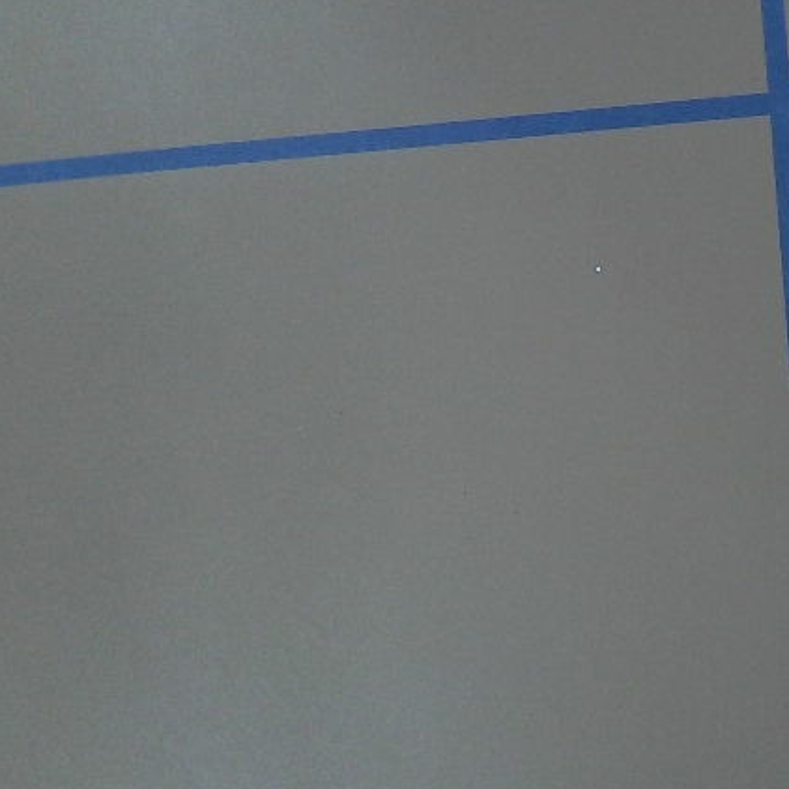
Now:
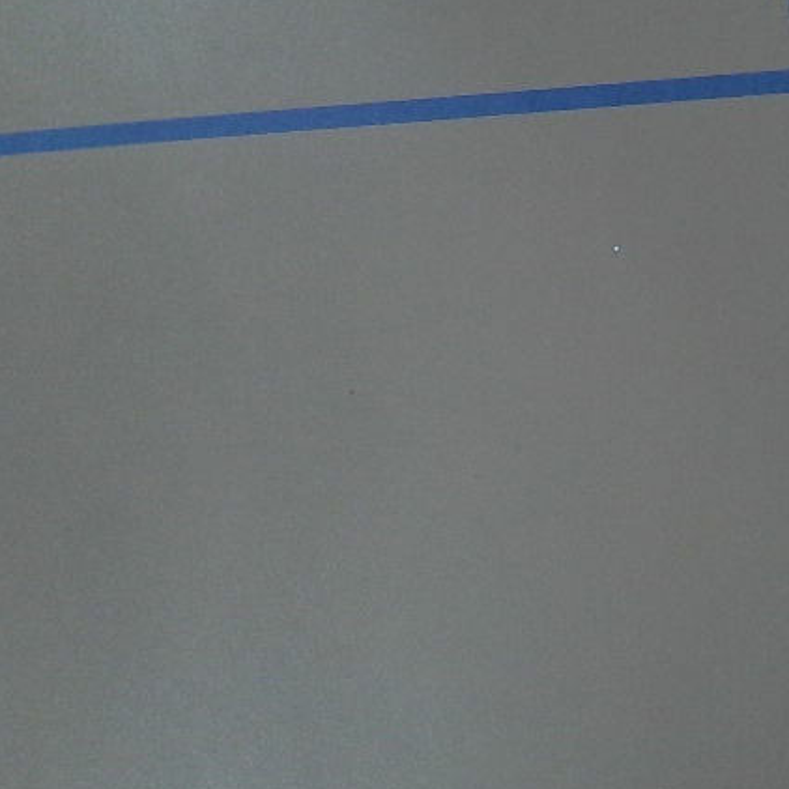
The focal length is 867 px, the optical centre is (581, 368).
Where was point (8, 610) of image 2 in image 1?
[9, 630]
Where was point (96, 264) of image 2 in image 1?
[92, 291]
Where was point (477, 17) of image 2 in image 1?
[460, 46]
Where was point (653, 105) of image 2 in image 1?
[632, 129]
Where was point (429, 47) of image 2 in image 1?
[413, 76]
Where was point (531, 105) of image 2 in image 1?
[514, 131]
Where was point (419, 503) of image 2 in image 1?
[409, 520]
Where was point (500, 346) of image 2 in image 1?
[486, 366]
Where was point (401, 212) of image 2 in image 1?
[388, 236]
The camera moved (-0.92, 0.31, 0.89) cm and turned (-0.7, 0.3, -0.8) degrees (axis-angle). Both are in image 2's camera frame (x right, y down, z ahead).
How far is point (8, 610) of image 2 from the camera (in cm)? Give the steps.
Match in image 1: (9, 630)
Lens distortion: small
With the camera's turn undone = (9, 630) rotated by (0.7, -0.3, 0.8) degrees = (1, 611)
Disparity in x = 1 - 8 = -7 px, too small to triangulate
Depth by eye ~ 40.5 cm
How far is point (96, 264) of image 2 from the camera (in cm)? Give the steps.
Match in image 1: (92, 291)
Lens distortion: small
With the camera's turn undone = (92, 291) rotated by (0.7, -0.3, 0.8) degrees = (87, 273)
Disparity in x = 87 - 96 = -9 px, too small to triangulate
Depth by eye ~ 40.0 cm
